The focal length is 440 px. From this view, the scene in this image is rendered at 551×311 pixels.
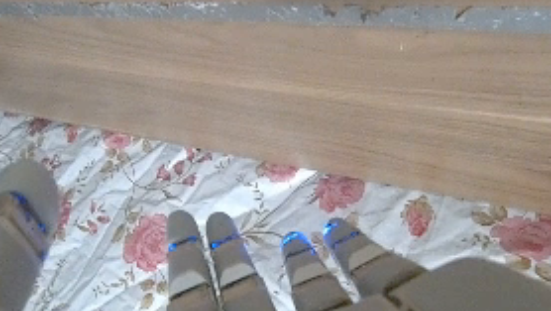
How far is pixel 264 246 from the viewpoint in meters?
0.544

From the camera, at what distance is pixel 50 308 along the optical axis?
602mm

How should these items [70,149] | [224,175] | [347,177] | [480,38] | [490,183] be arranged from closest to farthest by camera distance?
[480,38], [490,183], [347,177], [224,175], [70,149]

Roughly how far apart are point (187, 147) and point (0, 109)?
45.6 cm

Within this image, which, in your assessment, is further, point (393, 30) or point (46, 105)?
point (46, 105)

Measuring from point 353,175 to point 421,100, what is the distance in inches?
7.22

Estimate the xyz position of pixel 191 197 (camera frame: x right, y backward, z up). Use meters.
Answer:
(-0.119, -0.615, -0.056)

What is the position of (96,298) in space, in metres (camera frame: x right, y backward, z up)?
(-0.253, -0.588, -0.185)

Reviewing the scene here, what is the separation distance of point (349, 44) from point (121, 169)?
0.445m

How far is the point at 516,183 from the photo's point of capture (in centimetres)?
44.4

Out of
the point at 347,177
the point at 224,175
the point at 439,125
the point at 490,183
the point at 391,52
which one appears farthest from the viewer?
the point at 224,175

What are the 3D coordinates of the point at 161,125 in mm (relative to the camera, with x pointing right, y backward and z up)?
(-167, -648, 36)

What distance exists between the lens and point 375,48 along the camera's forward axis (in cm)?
35.1

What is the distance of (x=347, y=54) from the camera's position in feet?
1.204

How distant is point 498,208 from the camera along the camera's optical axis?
489mm

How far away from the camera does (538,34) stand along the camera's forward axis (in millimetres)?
291

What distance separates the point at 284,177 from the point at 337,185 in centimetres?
7.2

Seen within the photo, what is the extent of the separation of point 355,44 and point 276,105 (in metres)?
0.139

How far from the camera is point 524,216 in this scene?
18.81 inches

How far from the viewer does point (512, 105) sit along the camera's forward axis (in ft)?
1.156

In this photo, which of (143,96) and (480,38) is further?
(143,96)

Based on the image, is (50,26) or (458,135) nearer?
(458,135)

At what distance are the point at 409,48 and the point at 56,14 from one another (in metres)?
0.357
